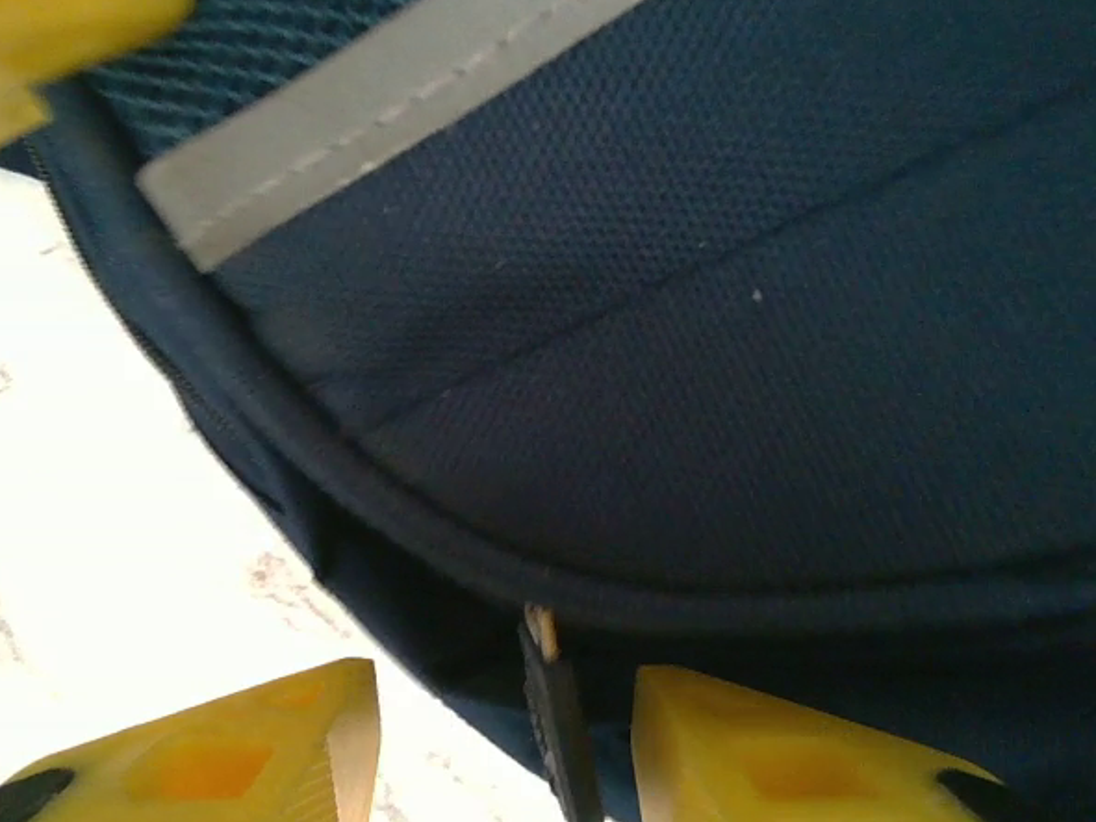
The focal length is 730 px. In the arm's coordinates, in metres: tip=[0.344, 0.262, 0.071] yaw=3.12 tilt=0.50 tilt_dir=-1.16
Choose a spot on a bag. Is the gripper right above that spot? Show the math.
Bag: pixel (644, 303)
Where the gripper would land: (568, 590)
Offset right in the picture ≈ 0.019 m
Offset up in the picture ≈ 0.045 m
Picture right, in the arm's axes = (cos(yaw), sin(yaw)) = (cos(3.12), sin(3.12)) = (-1.000, 0.022)
Picture up, in the arm's axes = (-sin(yaw), cos(yaw)) = (-0.022, -1.000)
Move = offset right · picture right + offset up · picture up = 0.019 · (-1.000, 0.022) + 0.045 · (-0.022, -1.000) = (-0.020, -0.045) m
Goal = tip + move = (0.344, 0.262) + (-0.020, -0.045) = (0.324, 0.217) m
Length of the move = √((-0.020)² + (-0.045)²) = 0.049 m
Lined up (within 0.02 m)? 0.049 ≥ 0.02, so no
